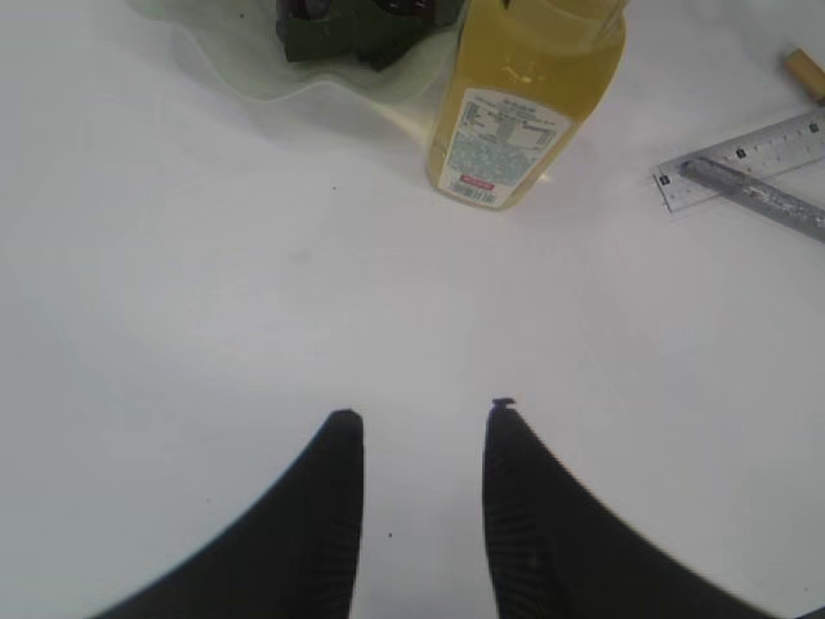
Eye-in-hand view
Operator: What is the fingertip distance to the bottle located at [536, 63] in metres?
Robot: about 0.158 m
Operator: how far left right up down to get on the ruler located at [783, 147]
Measure in metres.
Robot: right 0.217 m, then up 0.014 m
Operator: How far is the ruler located at [783, 147] beyond where the jaws currently end, along the gripper axis in metres?
Robot: about 0.287 m
